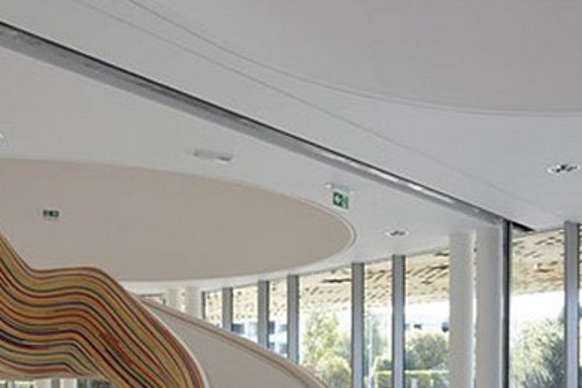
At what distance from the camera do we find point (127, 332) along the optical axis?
12.7m

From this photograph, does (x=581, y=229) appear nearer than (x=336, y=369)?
Yes

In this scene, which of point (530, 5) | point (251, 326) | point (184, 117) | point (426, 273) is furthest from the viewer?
point (251, 326)

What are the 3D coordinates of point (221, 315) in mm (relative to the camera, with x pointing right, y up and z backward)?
(-1361, -2384, -18467)

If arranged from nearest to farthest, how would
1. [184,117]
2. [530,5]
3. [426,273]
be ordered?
[530,5]
[184,117]
[426,273]

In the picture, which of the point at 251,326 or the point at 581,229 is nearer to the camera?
the point at 581,229

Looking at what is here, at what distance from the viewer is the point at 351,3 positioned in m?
4.74

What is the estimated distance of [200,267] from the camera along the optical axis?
1640cm

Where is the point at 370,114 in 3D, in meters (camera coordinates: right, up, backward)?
(0.58, 0.57, -6.91)

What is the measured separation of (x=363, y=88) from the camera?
20.4 ft

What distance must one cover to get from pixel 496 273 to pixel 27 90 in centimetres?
714

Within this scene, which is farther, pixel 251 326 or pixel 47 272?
pixel 251 326

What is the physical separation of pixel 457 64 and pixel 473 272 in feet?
22.1

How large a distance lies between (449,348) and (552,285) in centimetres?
151

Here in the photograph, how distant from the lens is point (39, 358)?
12961mm

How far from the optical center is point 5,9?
195 inches

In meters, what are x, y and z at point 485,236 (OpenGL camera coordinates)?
(2.41, -0.53, -11.79)

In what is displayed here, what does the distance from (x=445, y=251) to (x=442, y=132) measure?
6902 mm

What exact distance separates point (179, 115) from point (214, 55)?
125cm

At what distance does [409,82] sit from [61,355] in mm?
8503

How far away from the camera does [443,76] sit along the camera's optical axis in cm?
597

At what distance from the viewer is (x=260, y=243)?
14714mm

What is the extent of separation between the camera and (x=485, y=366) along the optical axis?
11.6 meters
